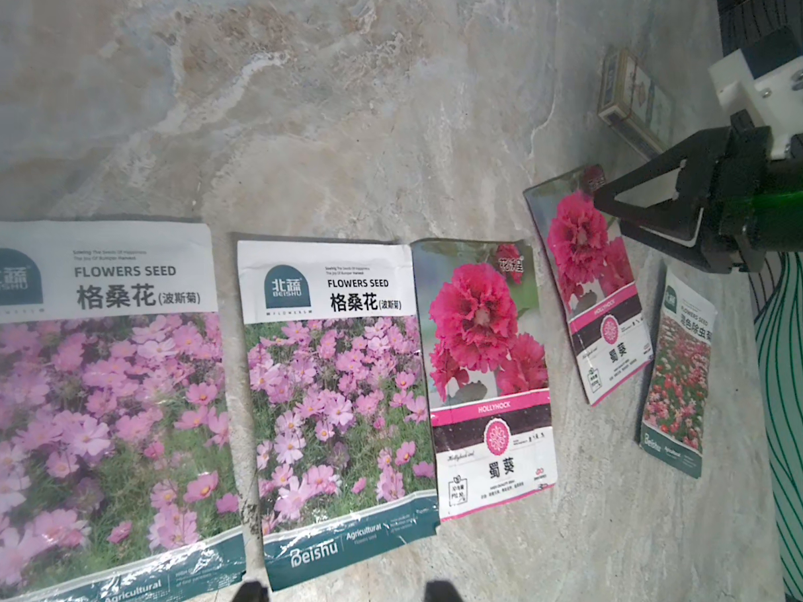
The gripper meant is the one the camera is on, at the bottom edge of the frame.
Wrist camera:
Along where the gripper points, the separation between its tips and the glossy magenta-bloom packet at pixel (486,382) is 20.3 cm.
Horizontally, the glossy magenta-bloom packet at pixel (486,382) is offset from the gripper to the right.
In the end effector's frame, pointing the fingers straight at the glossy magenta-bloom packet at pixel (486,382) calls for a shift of 9.9 cm to the right and 7.5 cm down.
